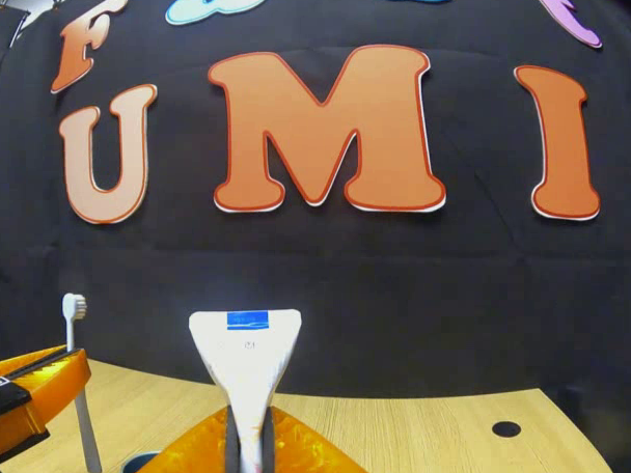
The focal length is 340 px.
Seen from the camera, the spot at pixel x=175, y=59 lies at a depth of 517 mm.
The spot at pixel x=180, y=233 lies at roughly 543 mm from the camera.
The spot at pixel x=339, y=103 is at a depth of 463 mm.
